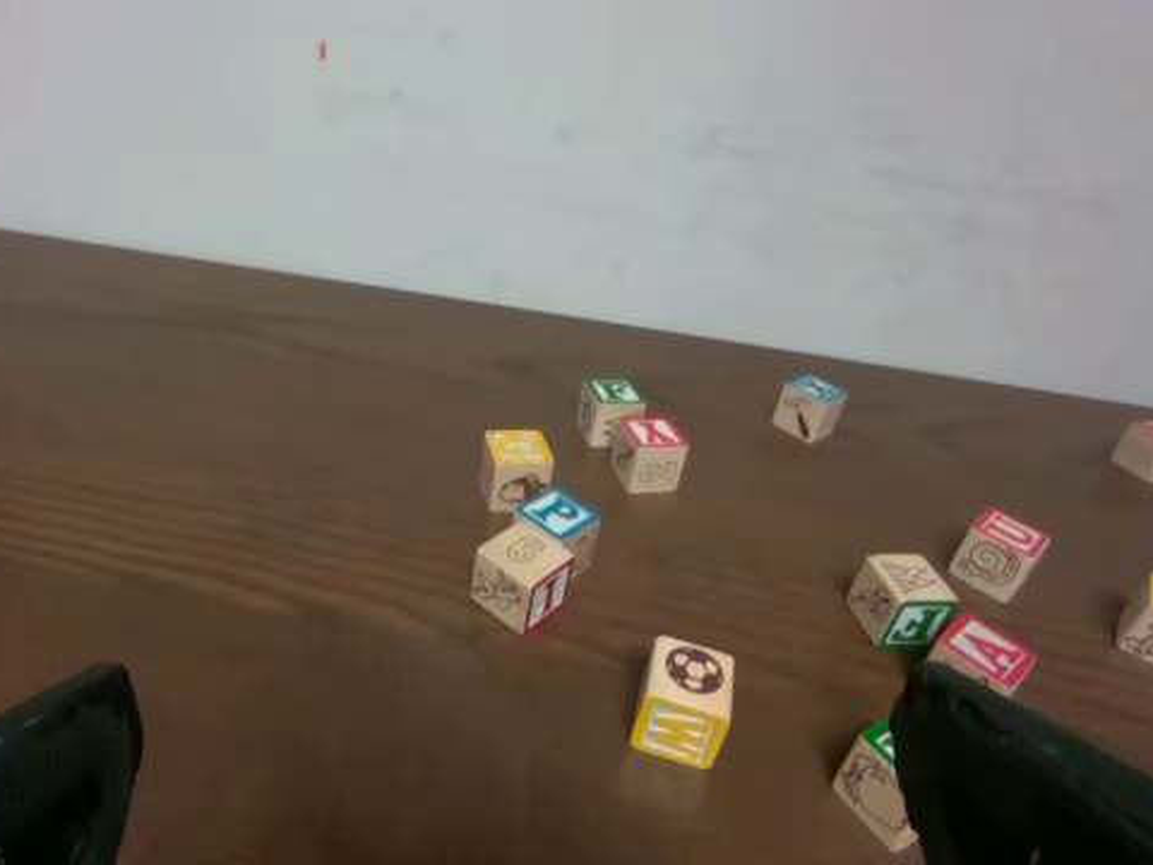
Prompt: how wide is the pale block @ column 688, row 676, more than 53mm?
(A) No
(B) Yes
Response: (A) No

